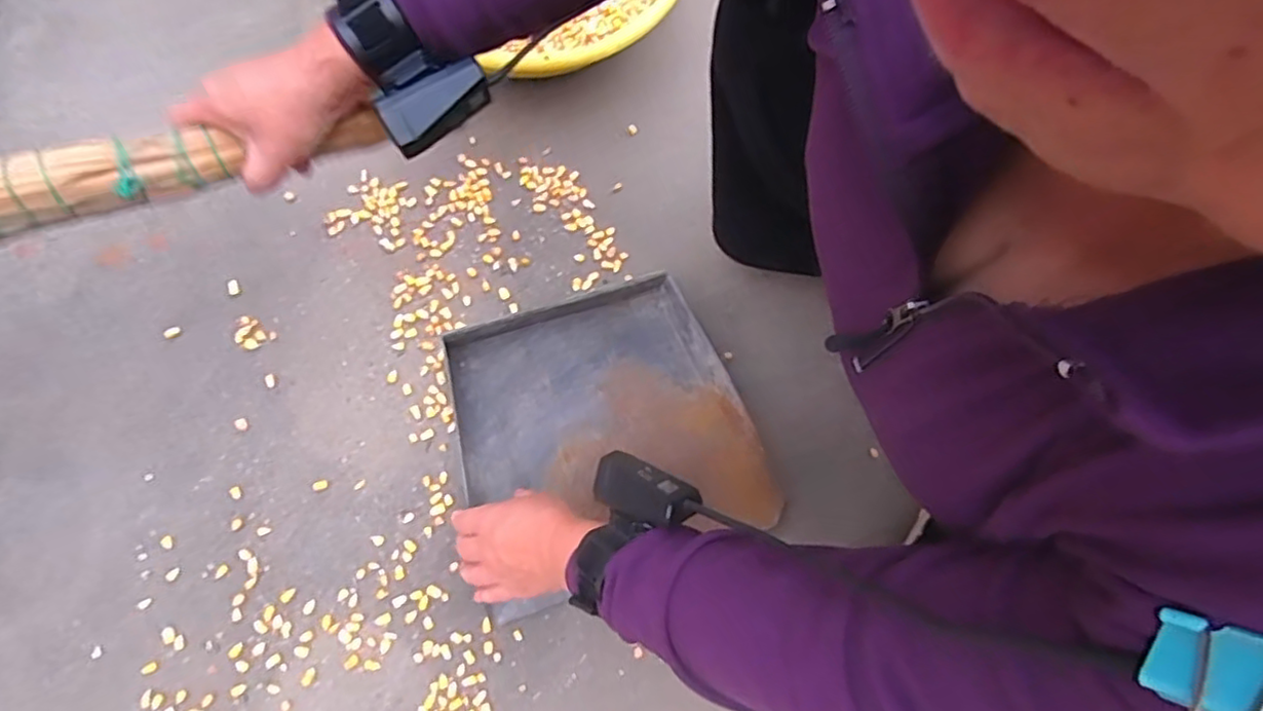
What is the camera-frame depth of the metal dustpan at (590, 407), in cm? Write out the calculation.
Opposite edges: (442, 338), (777, 521)
Actual size across the view ≈ 36.9 cm
Apparent size = sqrt((777 - 442)^2 + (521 - 338)^2) = 382 px
Focal length ≈ 650 px
Depth = focal length * actual size / apparent size = 650 * 36.9 / 382 = 62.8 cm
